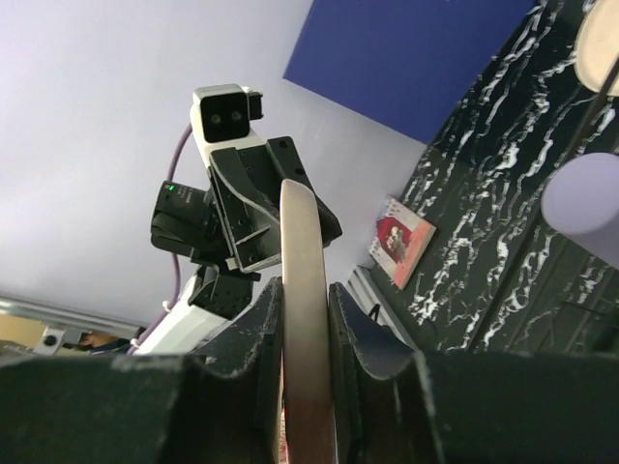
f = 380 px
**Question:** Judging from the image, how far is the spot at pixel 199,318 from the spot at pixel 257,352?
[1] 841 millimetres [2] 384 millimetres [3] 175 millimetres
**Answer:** 2

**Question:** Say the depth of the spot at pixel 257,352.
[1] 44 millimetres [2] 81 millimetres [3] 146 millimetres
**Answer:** 2

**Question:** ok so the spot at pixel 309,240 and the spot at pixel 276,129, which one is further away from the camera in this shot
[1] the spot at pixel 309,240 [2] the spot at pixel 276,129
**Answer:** 2

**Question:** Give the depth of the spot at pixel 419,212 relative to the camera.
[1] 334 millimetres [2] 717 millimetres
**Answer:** 2

